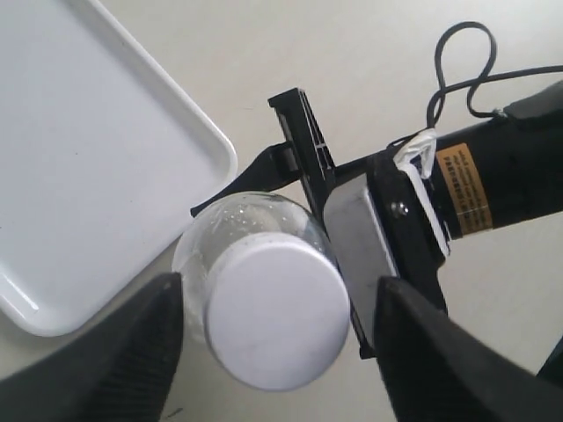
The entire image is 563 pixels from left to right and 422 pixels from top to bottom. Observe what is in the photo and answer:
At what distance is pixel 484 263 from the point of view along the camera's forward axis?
0.39 metres

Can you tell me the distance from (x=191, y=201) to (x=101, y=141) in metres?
0.08

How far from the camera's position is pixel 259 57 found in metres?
0.37

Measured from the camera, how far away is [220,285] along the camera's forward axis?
116 mm

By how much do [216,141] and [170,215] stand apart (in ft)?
0.23

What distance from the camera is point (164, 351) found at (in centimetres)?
10.2

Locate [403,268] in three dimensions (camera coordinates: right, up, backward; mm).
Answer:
(49, -30, -172)

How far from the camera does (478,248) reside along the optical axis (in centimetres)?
39.1

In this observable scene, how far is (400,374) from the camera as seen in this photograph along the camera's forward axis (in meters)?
0.10

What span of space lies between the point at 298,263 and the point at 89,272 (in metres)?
0.25

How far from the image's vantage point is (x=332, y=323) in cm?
12.0

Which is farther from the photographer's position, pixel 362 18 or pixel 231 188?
pixel 362 18

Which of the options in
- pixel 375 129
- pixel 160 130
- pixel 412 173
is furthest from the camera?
pixel 375 129

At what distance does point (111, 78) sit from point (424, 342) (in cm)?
32.3

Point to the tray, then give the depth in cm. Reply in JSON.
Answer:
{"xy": [88, 159], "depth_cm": 33.0}

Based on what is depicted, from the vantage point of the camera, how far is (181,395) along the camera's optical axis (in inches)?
12.76

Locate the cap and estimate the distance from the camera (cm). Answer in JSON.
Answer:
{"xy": [276, 312], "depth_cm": 11.7}

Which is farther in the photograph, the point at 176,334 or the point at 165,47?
the point at 165,47

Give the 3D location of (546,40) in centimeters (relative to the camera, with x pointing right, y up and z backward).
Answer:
(26.7, 15.2, -43.7)
